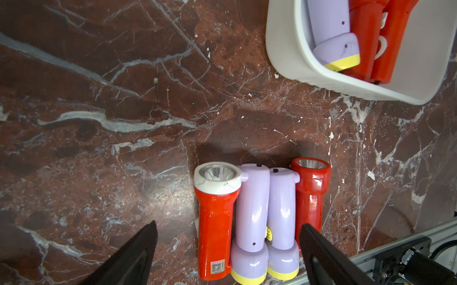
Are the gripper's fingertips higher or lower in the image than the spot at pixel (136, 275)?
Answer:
higher
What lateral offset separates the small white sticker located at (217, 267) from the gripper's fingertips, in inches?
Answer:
0.4 left
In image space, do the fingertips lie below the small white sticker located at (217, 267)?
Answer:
no
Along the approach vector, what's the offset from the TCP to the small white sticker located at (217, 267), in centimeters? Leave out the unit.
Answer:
3.4
